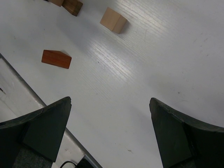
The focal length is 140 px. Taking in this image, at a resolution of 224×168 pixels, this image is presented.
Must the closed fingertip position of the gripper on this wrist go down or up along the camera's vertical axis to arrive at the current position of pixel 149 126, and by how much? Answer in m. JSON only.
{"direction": "down", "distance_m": 0.062}

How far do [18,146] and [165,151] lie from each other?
0.313 ft

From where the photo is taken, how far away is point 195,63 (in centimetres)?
21.0

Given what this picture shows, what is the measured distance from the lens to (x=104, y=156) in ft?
1.031

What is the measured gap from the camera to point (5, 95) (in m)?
0.456

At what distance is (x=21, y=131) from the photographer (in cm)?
7.2

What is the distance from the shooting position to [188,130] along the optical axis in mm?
70

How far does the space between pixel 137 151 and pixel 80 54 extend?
0.234m

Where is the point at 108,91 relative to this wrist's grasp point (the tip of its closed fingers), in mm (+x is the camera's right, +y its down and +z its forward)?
(-7, -2, 134)

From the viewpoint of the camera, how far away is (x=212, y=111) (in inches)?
8.23

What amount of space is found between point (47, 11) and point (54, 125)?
1.040ft

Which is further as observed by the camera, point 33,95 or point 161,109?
point 33,95

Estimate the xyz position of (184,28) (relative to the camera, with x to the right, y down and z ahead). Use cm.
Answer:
(10.6, -8.4, 21.0)

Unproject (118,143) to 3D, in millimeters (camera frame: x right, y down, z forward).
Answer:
(7, 128, 293)

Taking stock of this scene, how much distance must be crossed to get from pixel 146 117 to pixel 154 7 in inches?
7.53

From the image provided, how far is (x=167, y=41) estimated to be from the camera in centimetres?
22.2

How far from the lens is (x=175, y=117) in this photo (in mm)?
89

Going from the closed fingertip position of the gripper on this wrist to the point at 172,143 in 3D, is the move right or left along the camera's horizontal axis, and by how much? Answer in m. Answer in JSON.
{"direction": "right", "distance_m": 0.043}

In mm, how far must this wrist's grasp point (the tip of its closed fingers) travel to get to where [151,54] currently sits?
130

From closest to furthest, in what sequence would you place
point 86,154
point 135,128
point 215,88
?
point 215,88 → point 135,128 → point 86,154

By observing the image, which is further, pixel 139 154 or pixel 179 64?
pixel 139 154

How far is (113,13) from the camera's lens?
0.225 m

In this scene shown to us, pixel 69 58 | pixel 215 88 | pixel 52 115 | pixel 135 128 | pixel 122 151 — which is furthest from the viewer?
pixel 69 58

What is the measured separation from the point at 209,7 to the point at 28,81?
44.8 cm

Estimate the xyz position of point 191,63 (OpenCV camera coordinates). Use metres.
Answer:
(0.119, -0.030, 0.213)

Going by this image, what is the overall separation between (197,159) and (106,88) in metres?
0.228

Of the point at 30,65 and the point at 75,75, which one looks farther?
the point at 30,65
